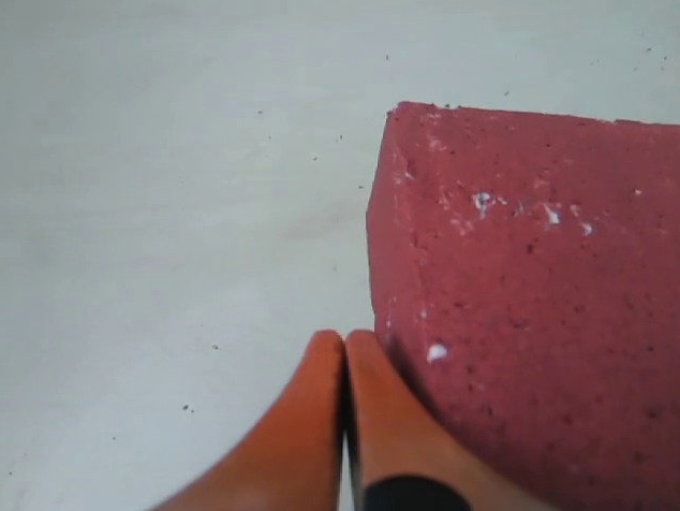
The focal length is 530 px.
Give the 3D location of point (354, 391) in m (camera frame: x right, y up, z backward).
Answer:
(0.002, -0.023, -0.091)

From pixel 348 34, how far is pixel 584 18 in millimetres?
147

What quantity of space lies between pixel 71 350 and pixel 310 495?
0.739 feet

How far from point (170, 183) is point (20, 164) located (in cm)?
8.8

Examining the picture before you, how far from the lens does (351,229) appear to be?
27.2 centimetres

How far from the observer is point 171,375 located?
0.243 meters

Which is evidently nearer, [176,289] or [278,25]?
[176,289]

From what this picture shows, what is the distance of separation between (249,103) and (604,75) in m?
0.209

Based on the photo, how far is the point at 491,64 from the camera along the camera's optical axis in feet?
1.033

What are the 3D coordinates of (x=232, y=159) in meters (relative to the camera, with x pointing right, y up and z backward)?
(-0.060, 0.054, -0.293)

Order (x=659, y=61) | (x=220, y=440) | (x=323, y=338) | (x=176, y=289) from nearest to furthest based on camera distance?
(x=323, y=338), (x=220, y=440), (x=176, y=289), (x=659, y=61)

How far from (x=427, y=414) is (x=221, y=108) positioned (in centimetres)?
26.5

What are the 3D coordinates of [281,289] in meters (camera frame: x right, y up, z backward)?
(-0.029, -0.016, -0.259)

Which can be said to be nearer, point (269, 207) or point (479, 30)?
point (269, 207)

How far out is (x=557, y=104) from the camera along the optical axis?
301 mm

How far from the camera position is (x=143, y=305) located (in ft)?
0.847

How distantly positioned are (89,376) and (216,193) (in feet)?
0.352

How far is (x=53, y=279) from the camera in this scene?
0.266 m

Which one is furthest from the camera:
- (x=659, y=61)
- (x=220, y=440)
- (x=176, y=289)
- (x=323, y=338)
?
(x=659, y=61)

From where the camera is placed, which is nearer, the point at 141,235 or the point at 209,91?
the point at 141,235

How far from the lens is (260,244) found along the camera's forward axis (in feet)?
0.885

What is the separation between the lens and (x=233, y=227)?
27.5 centimetres

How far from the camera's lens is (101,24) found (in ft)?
1.129
